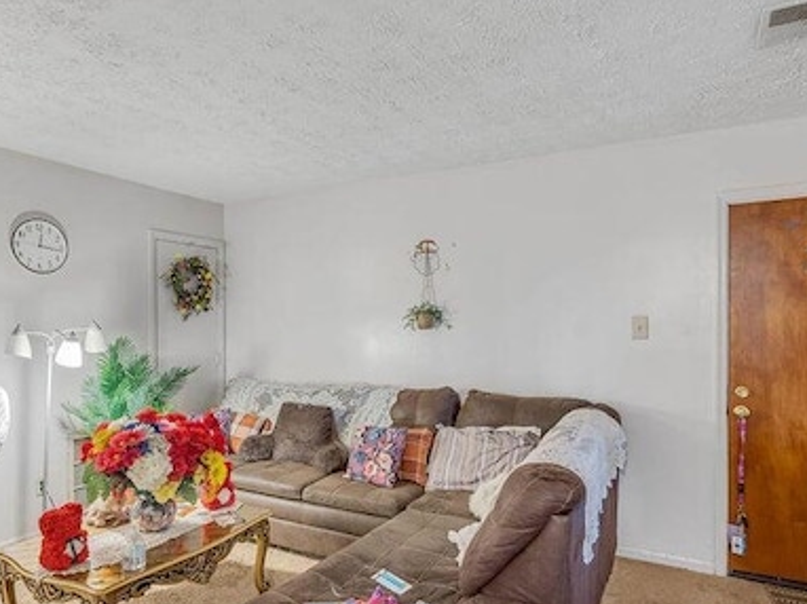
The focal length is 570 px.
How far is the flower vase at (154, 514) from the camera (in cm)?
244.1
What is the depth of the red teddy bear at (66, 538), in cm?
215.2
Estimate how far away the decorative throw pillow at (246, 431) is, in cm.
402.3
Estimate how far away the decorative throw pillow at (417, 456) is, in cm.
342.2
